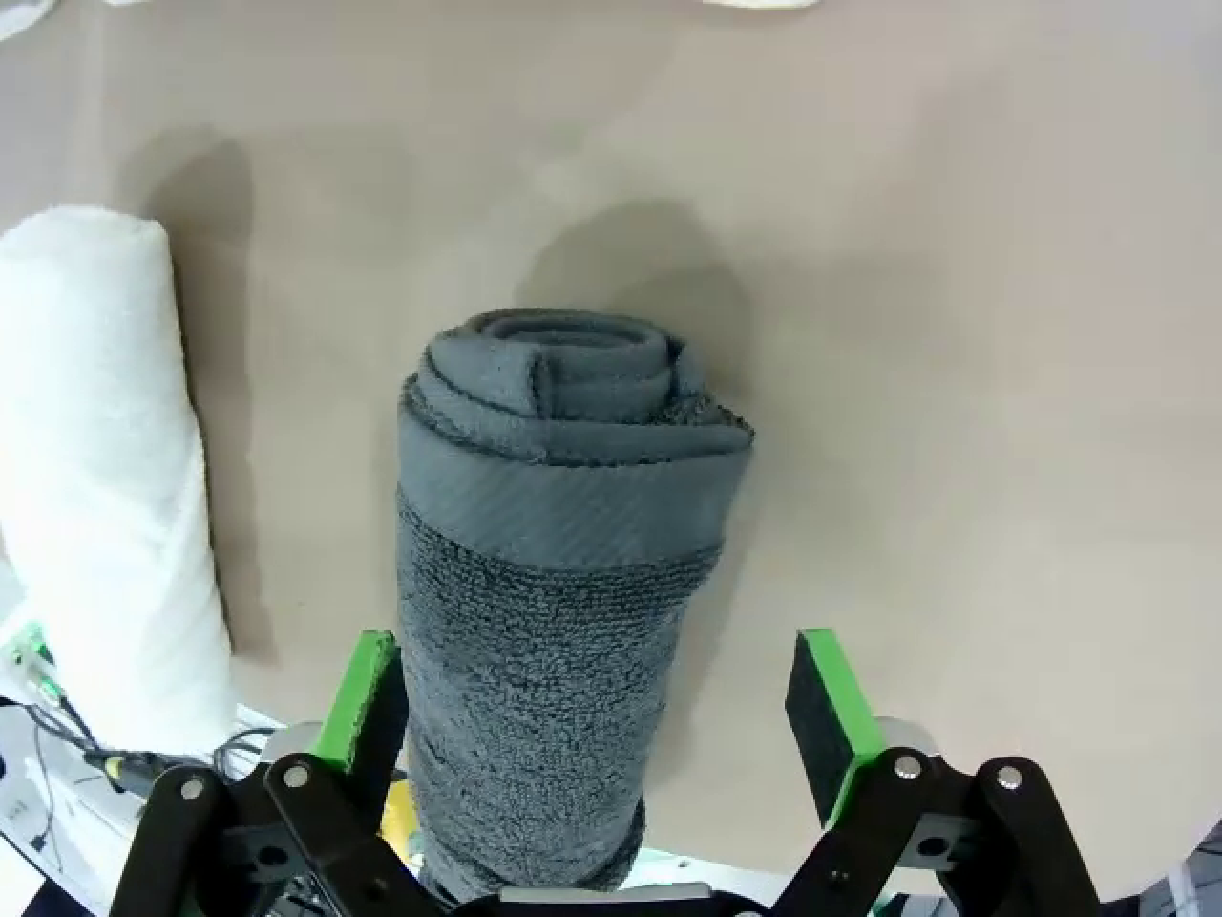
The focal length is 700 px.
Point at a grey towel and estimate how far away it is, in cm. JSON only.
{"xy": [569, 457], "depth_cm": 12.8}
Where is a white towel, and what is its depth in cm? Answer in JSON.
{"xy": [104, 507], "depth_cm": 18.2}
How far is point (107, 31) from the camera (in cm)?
17.9
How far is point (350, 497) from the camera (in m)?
0.23
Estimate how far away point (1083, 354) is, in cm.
15.9
